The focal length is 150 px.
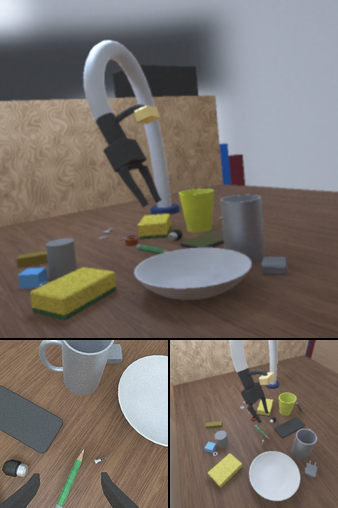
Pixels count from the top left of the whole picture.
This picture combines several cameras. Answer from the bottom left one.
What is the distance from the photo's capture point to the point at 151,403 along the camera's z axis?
0.30 m

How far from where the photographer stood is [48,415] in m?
0.27

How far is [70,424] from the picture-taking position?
274 mm

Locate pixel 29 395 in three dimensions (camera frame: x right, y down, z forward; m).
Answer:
(-0.103, -0.053, 0.282)

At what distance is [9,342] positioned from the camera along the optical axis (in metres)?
0.31

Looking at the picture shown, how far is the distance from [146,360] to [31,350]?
0.759 ft

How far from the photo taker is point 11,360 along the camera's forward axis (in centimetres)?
29.9

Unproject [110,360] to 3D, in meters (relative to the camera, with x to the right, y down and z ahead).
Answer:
(0.054, -0.129, 0.307)

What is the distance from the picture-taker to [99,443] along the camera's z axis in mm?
268

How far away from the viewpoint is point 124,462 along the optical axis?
26.3cm

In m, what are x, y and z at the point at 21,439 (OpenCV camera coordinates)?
(-0.106, 0.026, 0.249)

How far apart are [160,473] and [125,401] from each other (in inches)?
5.51

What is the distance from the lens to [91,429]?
27.4cm

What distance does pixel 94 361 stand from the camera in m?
0.20
